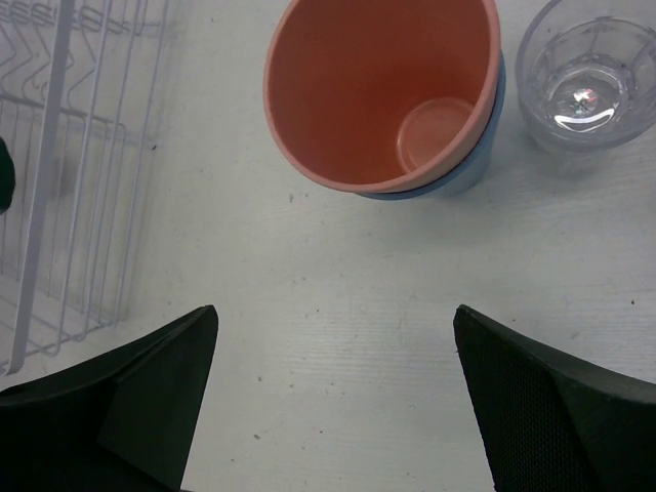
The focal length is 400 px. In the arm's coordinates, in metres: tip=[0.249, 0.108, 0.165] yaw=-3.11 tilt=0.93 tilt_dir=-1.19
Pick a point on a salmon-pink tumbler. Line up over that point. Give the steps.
Salmon-pink tumbler: at (379, 83)
Going straight down, the gripper lands at: (426, 273)
Error right in the picture: about -0.008 m
Error up in the picture: about 0.107 m
Picture right, in the arm's axes = (cos(yaw), sin(yaw)) = (cos(-3.11), sin(-3.11)) = (-1.000, -0.032)
Picture up, in the arm's axes = (-sin(yaw), cos(yaw)) = (0.032, -1.000)
Move = error right * picture right + error up * picture up = -0.008 * (-1.000, -0.032) + 0.107 * (0.032, -1.000) = (0.011, -0.107) m
New position = tip + move = (0.249, 0.108) + (0.011, -0.107) = (0.260, 0.001) m
Distance to move = sqrt(0.011^2 + (-0.107)^2) = 0.108 m
Lined up to begin with (within 0.02 m)? 0.108 >= 0.02, so no
